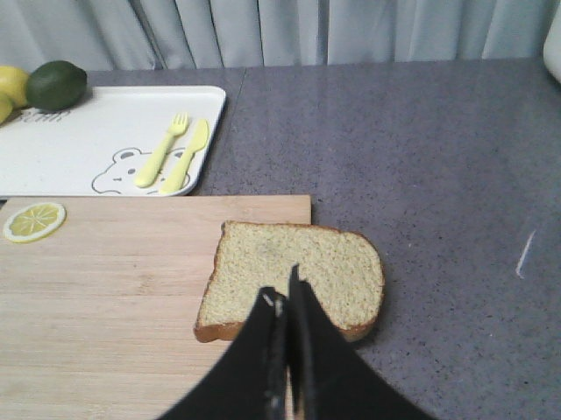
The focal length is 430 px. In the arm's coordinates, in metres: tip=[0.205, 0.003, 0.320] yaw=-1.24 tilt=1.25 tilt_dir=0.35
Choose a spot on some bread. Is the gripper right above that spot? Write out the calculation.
Bread: pixel (256, 257)
Spot straight below the gripper: below the picture
Offset right in the picture ≈ -0.035 m
Offset up in the picture ≈ 0.185 m
Picture right, in the arm's axes = (cos(yaw), sin(yaw)) = (cos(-1.24), sin(-1.24)) = (0.325, -0.946)
Picture up, in the arm's axes = (-sin(yaw), cos(yaw)) = (0.946, 0.325)
Move = offset right × picture right + offset up × picture up = -0.035 × (0.325, -0.946) + 0.185 × (0.946, 0.325) = (0.164, 0.093) m
New position = tip + move = (0.205, 0.003) + (0.164, 0.093) = (0.369, 0.096) m
Length of the move = √(0.164² + 0.093²) = 0.189 m
Lined up (within 0.02 m)? 0.189 ≥ 0.02, so no
